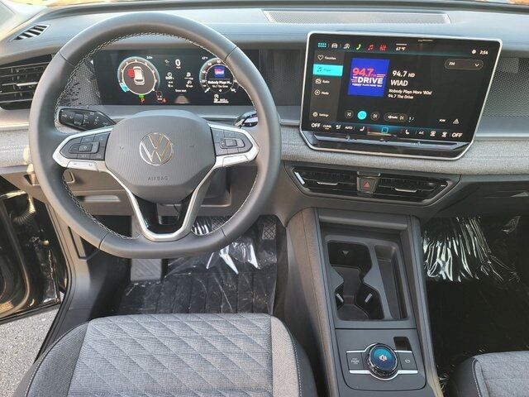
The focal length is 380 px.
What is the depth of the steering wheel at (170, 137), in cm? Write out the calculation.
Opposite edges: (28, 137), (282, 137)
Physical size ≈ 39.2 cm
Apparent size = 282 - 28 = 254 px
Distance from the camera = focal length * physical size / apparent size = 380 * 39.2 / 254 = 58.6 cm
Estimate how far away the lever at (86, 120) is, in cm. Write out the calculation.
Opposite edges: (57, 118), (115, 122)
Physical size ≈ 9.3 cm
Apparent size = sqrt((115 - 57)^2 + (122 - 118)^2) = 58 px
Distance from the camera = focal length * physical size / apparent size = 380 * 9.3 / 58 = 60.9 cm
